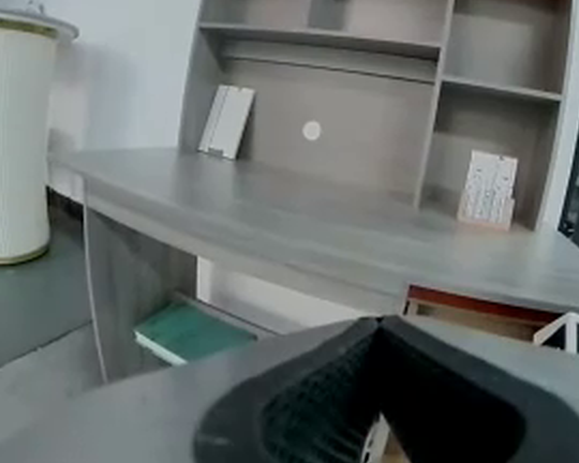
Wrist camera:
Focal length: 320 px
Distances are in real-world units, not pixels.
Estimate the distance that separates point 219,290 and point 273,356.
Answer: Close to 1.051 meters.
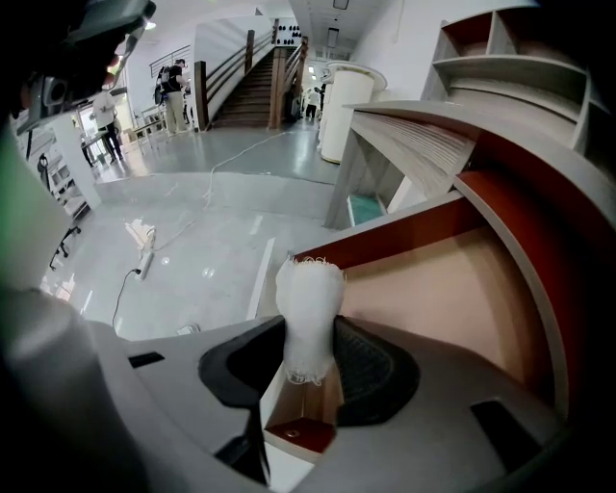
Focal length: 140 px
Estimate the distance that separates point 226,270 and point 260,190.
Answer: Close to 0.534 meters.
